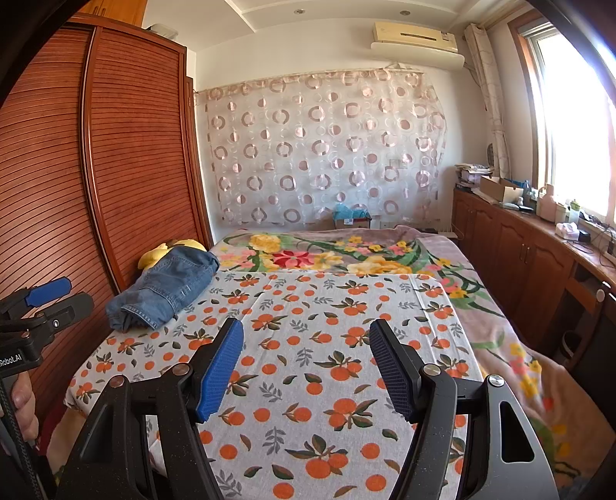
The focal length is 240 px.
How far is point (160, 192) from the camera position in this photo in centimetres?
97.1

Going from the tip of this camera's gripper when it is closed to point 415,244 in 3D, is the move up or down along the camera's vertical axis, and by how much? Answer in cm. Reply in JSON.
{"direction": "up", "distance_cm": 14.8}

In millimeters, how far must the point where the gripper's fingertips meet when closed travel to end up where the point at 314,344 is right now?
250

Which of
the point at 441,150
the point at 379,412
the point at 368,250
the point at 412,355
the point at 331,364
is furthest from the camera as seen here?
the point at 441,150

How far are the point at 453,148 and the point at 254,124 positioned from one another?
1832 millimetres

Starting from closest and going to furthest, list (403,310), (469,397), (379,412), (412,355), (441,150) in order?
(469,397) → (412,355) → (379,412) → (403,310) → (441,150)

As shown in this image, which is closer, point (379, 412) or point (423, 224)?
point (379, 412)

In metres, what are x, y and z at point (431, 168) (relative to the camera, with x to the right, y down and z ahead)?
(1.115, -0.847, 1.807)

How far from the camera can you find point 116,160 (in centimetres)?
66.6

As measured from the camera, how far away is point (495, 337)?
54.1 centimetres

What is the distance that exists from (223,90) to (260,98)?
0.405 m

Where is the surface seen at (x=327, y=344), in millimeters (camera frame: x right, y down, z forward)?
(34, 127, 359)

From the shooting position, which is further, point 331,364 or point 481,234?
point 481,234

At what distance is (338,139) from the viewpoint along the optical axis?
1.864 m

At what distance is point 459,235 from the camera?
1.780 m

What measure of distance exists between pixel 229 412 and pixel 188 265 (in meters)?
0.387

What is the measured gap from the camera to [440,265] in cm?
100.9

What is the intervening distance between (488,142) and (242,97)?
2311 mm

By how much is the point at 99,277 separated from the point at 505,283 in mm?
2093

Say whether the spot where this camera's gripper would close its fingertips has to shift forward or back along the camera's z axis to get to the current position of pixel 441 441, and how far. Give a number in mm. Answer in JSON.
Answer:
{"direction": "back", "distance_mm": 83}

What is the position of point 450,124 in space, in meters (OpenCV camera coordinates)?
(1.303, -1.258, 1.593)

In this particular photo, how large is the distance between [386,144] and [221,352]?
215.0 centimetres

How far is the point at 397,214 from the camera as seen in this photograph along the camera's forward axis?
204.6 centimetres

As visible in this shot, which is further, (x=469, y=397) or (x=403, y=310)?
(x=403, y=310)

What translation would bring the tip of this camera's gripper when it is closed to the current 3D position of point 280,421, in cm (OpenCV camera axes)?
(-3.1, 15.4, 11.3)

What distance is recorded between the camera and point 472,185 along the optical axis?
5.042 ft

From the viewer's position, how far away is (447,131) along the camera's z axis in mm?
1632
